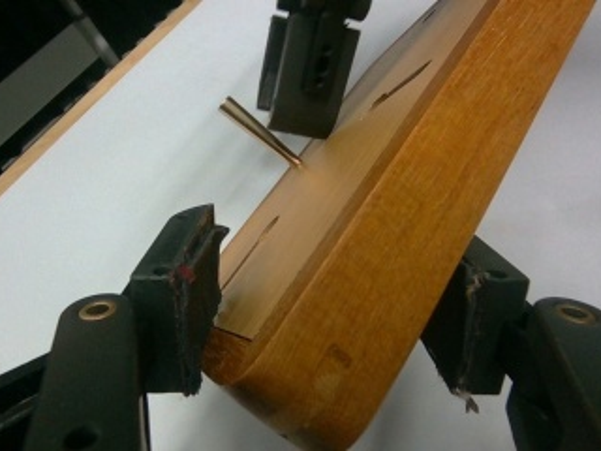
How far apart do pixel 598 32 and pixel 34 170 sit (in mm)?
386

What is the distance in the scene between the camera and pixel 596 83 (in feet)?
0.60

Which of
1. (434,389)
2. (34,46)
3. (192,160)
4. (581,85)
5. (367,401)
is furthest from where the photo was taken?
(34,46)

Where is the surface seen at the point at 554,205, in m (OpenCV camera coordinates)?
(0.093, -0.007, 0.156)

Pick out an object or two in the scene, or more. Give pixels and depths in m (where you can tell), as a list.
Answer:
- pin (261, 132)
- block (382, 217): 0.071 m

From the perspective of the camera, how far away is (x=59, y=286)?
22.2cm

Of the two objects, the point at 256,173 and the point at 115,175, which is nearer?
the point at 256,173

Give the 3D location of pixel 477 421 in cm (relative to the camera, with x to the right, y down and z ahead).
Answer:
(5.1, 5.7, 12.2)

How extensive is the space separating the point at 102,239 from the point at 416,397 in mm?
192

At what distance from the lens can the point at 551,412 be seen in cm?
6.4

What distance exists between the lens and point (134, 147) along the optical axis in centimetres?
28.7

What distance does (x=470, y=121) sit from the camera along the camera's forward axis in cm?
8.0

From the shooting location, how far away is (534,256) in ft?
0.48

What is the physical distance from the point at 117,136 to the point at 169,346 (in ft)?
0.91

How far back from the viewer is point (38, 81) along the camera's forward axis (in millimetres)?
1458

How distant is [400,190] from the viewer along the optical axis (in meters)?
0.07

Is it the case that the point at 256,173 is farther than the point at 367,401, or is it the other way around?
the point at 256,173

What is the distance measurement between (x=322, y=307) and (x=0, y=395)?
0.170 ft
